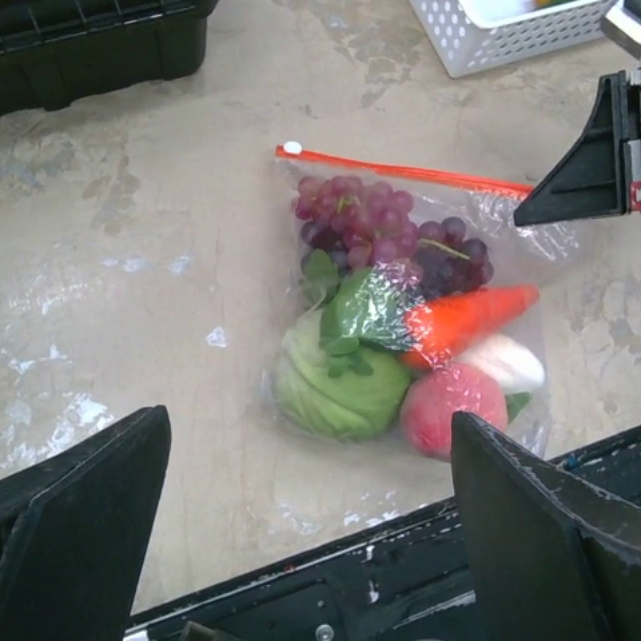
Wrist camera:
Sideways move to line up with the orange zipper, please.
right 12.2 centimetres
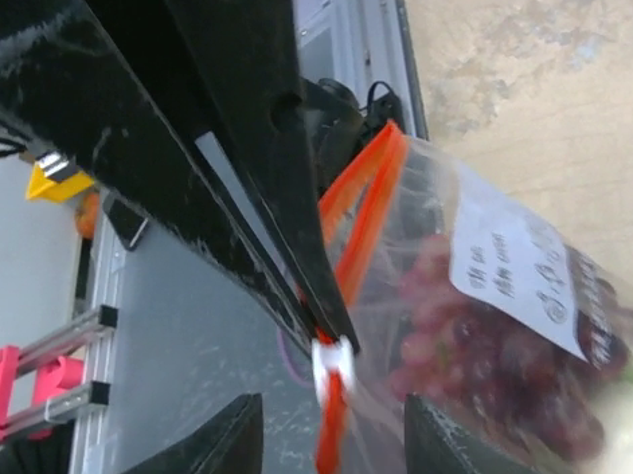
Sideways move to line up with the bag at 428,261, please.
right 3.5 centimetres
